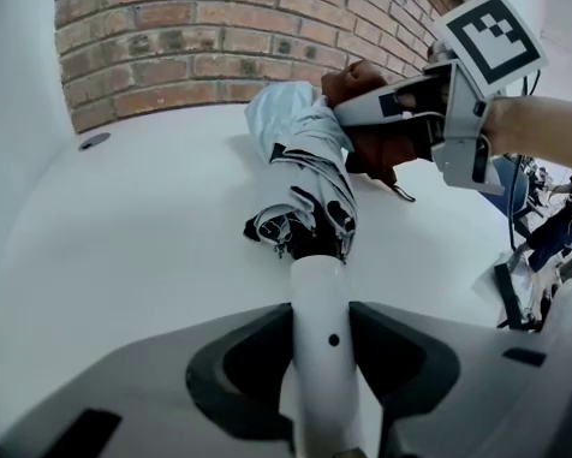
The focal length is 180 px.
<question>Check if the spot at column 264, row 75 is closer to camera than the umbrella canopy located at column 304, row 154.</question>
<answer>no</answer>
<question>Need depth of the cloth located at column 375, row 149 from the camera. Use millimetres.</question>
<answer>~162 mm</answer>
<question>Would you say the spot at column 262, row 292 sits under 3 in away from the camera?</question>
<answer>no</answer>
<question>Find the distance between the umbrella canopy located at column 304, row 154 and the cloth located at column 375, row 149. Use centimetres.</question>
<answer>~8.7 cm</answer>
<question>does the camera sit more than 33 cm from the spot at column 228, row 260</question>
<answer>no</answer>
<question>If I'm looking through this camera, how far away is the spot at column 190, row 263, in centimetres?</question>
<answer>~14.0 cm</answer>
